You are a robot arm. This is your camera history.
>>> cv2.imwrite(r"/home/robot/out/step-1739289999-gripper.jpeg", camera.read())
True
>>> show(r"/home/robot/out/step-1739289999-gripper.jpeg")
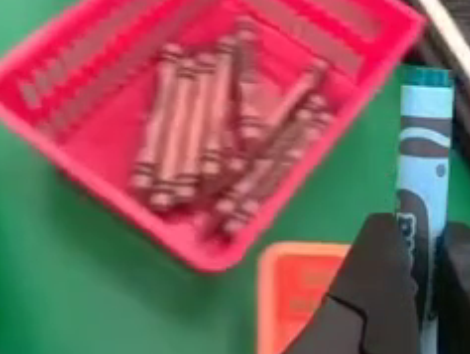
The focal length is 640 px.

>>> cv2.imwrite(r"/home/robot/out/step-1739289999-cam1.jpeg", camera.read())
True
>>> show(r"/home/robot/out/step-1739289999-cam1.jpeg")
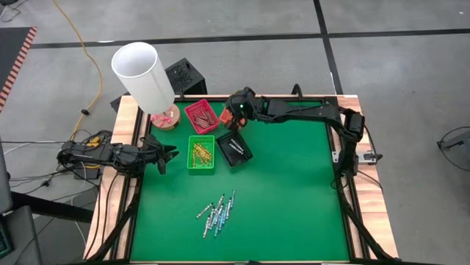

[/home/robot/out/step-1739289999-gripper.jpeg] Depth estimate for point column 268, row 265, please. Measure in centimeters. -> 22.4 cm
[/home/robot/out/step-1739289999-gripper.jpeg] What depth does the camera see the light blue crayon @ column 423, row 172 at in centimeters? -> 9.8 cm
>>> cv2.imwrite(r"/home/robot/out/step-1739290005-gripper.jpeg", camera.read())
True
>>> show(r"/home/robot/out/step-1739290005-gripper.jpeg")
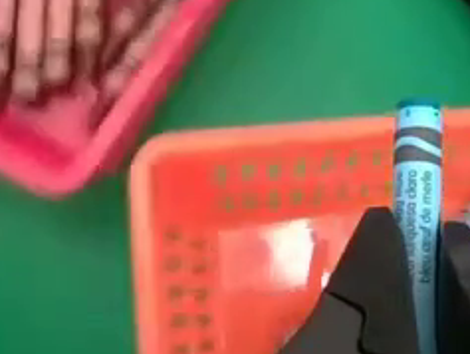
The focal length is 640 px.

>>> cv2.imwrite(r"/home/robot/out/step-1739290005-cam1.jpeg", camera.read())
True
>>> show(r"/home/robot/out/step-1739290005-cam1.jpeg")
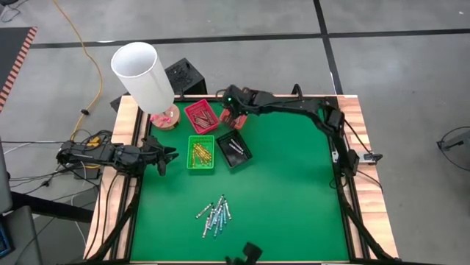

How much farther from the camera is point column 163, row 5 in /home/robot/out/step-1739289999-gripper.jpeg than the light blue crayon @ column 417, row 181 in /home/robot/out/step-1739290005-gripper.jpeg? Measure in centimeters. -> 20.3 cm
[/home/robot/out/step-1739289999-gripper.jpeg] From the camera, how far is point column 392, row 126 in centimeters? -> 32.3 cm
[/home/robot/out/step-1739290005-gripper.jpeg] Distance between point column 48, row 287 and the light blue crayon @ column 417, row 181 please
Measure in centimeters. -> 14.2 cm
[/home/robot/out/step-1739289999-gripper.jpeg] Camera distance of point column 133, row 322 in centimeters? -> 27.3 cm
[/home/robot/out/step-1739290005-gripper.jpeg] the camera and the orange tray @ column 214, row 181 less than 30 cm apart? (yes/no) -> yes
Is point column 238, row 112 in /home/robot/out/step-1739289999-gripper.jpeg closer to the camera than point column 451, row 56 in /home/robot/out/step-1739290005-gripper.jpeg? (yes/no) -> no
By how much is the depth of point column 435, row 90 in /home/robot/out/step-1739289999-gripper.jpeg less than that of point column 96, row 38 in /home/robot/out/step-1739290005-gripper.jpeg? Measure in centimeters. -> 11.7 cm
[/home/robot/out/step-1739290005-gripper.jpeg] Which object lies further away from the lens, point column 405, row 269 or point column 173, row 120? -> point column 173, row 120
